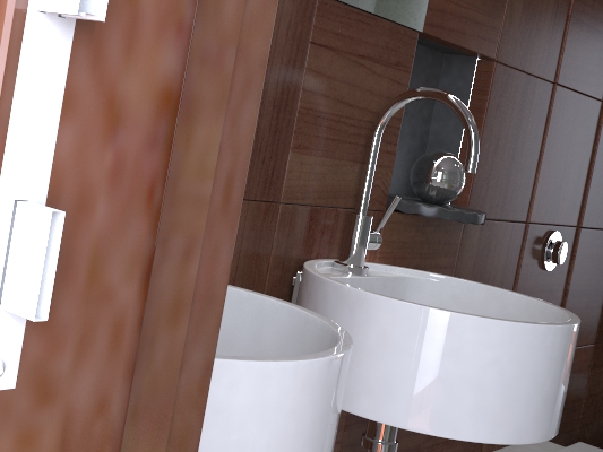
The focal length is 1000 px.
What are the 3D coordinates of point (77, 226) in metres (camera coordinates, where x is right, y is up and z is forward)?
(-0.06, 0.00, 0.25)

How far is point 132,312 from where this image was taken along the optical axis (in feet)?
0.91

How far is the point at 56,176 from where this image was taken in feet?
0.80

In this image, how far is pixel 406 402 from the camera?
52.9 inches

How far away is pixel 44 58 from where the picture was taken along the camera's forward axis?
0.23 m

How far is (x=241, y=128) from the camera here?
1.14 ft

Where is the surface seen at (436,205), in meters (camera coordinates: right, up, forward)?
(0.25, 0.04, 1.86)

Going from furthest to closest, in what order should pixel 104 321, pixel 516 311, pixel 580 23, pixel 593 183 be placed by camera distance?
pixel 593 183 > pixel 580 23 > pixel 516 311 > pixel 104 321

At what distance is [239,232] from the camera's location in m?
1.45

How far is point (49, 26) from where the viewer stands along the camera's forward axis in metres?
0.23

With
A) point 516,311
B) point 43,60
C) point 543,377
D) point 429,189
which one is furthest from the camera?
point 429,189

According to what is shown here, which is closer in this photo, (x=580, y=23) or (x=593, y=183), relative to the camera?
(x=580, y=23)

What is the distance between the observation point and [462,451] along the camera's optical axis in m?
2.25

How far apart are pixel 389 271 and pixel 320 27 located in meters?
0.45

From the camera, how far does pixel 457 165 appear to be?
1850 mm

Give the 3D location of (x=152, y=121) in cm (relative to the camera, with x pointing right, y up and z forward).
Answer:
(-4, 3, 27)

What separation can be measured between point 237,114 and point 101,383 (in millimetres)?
114

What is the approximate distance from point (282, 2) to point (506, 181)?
90 cm

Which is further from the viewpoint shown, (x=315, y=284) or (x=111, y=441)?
(x=315, y=284)

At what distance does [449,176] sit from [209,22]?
60.9 inches

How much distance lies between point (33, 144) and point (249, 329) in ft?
3.14

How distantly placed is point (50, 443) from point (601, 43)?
2.36m

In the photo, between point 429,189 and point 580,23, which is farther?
point 580,23
